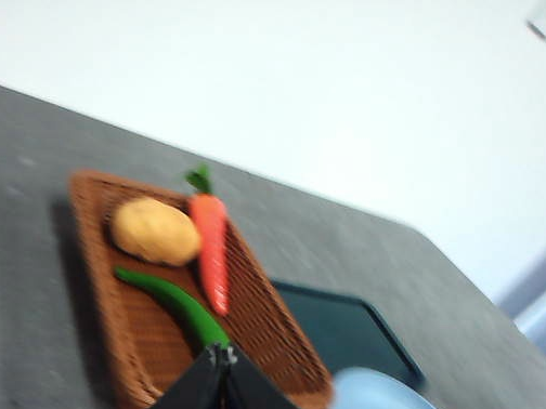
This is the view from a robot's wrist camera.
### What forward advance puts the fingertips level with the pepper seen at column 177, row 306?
About 29.0 cm.

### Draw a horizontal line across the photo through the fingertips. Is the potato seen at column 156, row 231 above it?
Yes.

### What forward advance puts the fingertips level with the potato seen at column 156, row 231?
About 34.2 cm.

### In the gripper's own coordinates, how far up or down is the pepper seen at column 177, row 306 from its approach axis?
Down 12.5 cm.

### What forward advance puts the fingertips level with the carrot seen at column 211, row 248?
About 37.2 cm.

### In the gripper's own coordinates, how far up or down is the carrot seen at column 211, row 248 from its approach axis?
Down 9.7 cm.

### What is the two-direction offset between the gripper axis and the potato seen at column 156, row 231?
Left 6.4 cm, down 6.9 cm.

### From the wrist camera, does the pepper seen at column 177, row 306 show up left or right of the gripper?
Left.

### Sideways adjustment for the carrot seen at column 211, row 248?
Left 1.1 cm.

